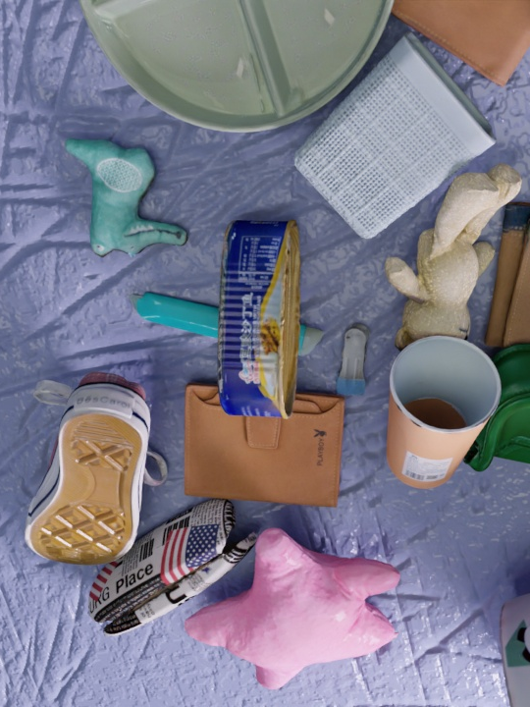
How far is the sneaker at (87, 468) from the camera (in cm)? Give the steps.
Edge pixels: (95, 372), (93, 565)
True size parallel to the image plane: about 15.6 cm
Apparent size = sqrt((95 - 93)^2 + (565 - 372)^2) = 193 px
Focal length: about 900 px
Depth = focal length * true size / apparent size = 900 * 15.6 / 193 = 72.7 cm
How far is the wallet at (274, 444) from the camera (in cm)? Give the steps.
Edge pixels: (184, 444), (342, 444)
True size parallel to the image plane: about 13.0 cm
Apparent size = 342 - 184 = 158 px
Depth = focal length * true size / apparent size = 900 * 13.0 / 158 = 74.1 cm
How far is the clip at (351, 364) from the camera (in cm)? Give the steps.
Edge pixels: (355, 323), (350, 396)
True size parallel to the image plane: about 5.8 cm
Apparent size = sqrt((355 - 350)^2 + (396 - 323)^2) = 73 px
Depth = focal length * true size / apparent size = 900 * 5.8 / 73 = 71.5 cm
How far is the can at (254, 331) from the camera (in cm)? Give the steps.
Edge pixels: (260, 221), (257, 416)
True size parallel to the image plane: about 14.6 cm
Apparent size = sqrt((260 - 257)^2 + (416 - 221)^2) = 195 px
Depth = focal length * true size / apparent size = 900 * 14.6 / 195 = 67.4 cm
